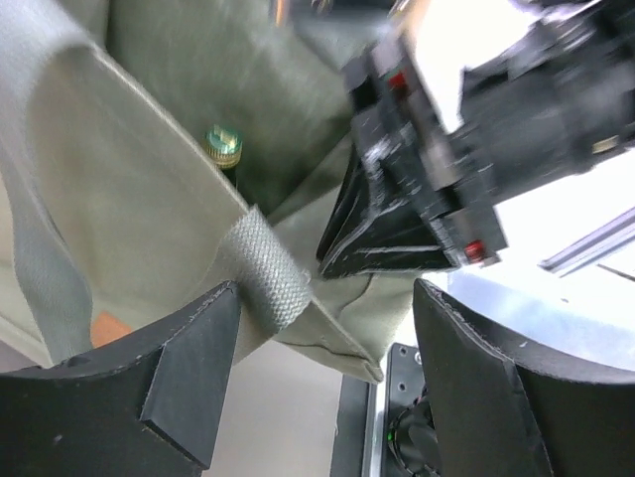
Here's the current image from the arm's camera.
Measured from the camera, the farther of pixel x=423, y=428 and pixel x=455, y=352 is pixel x=423, y=428.
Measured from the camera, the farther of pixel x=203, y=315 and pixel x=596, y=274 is pixel x=596, y=274.
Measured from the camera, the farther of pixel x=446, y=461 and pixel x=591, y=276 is pixel x=591, y=276.
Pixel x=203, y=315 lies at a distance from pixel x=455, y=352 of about 7 centimetres.
